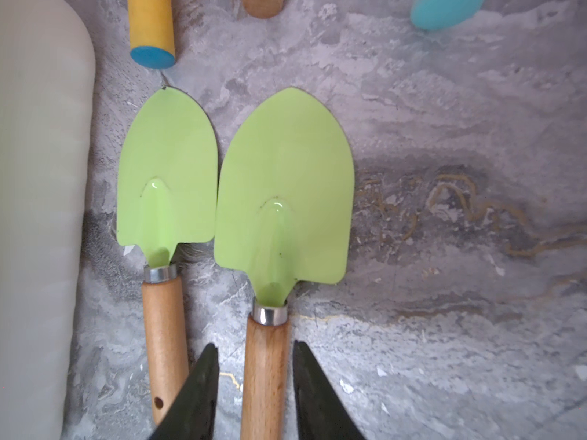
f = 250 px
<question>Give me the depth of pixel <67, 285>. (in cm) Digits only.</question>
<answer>15</answer>
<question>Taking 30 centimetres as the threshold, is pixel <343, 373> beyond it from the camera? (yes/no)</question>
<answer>No</answer>
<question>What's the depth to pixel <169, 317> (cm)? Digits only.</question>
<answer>13</answer>
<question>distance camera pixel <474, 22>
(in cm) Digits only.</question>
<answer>12</answer>
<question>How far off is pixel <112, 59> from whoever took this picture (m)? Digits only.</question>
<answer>0.16</answer>
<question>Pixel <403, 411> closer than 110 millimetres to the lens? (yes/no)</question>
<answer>No</answer>
